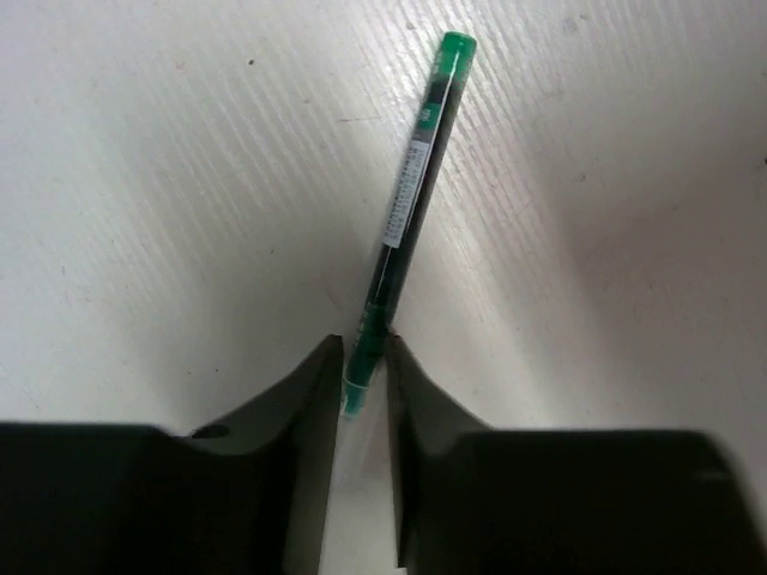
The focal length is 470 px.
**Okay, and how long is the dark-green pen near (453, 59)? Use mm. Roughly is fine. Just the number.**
119

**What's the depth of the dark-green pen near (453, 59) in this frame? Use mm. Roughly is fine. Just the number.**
126

